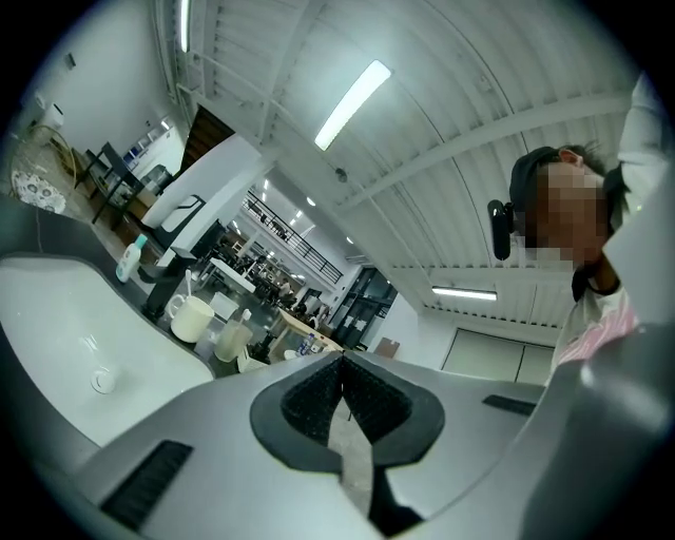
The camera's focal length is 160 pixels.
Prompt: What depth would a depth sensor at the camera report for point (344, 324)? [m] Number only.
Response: 6.61

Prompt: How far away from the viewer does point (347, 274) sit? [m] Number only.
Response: 6.74

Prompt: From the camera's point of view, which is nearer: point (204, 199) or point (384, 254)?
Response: point (204, 199)

